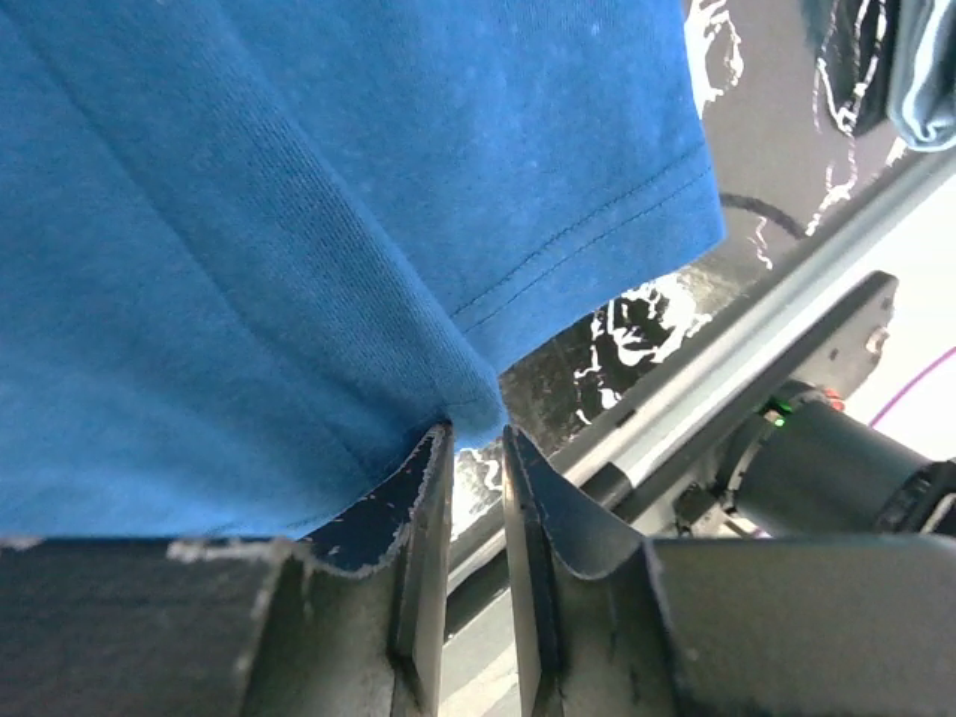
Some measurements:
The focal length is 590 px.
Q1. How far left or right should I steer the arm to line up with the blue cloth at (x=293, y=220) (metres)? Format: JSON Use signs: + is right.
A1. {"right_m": -0.032}

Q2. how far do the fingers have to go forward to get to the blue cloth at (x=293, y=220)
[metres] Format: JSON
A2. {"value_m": 0.006}

